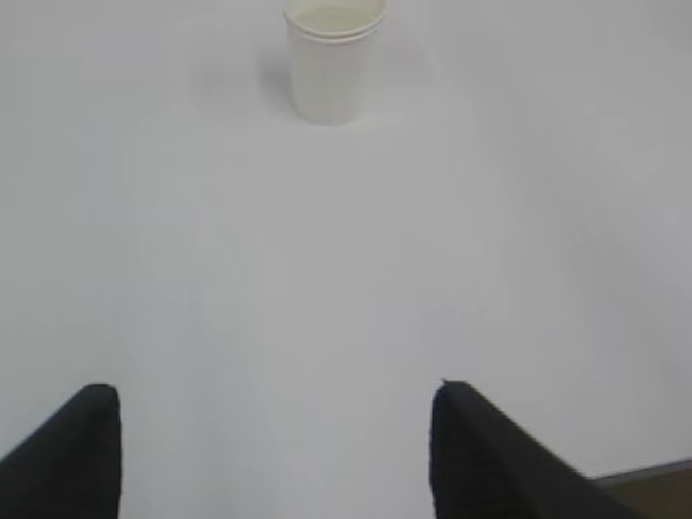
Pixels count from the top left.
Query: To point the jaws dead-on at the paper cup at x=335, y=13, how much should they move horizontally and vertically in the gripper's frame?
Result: right by 0.044 m / up by 0.053 m
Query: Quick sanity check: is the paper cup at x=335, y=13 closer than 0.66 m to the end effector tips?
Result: yes
